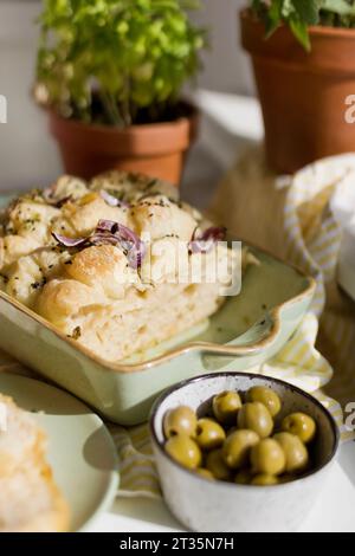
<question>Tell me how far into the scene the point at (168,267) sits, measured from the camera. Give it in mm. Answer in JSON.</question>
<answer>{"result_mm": 819}</answer>
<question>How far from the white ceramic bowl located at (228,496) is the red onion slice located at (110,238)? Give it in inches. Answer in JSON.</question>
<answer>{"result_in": 9.0}</answer>
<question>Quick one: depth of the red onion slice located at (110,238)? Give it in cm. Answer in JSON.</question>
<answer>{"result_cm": 80.2}</answer>
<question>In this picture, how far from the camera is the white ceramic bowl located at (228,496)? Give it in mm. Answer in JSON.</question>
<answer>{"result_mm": 651}</answer>
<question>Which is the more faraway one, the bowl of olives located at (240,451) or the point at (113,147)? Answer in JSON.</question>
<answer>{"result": "point at (113,147)"}</answer>
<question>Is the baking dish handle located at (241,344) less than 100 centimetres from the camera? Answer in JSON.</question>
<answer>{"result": true}</answer>
